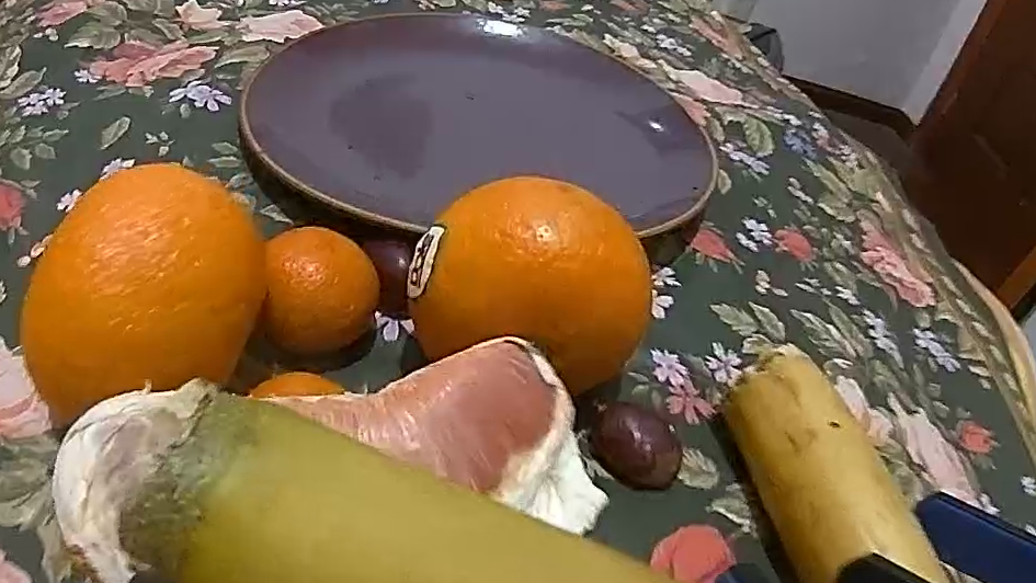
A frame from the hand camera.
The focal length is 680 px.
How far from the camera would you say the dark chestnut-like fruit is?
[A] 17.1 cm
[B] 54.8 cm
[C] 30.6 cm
[A] 17.1 cm
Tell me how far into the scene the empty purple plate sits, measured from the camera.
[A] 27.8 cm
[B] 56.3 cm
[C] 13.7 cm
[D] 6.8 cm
[A] 27.8 cm
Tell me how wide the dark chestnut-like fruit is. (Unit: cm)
2.6 cm
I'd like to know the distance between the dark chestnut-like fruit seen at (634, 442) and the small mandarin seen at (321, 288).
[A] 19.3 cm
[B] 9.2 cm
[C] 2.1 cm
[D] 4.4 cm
[B] 9.2 cm
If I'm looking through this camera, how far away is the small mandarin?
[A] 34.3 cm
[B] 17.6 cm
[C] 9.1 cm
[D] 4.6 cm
[B] 17.6 cm
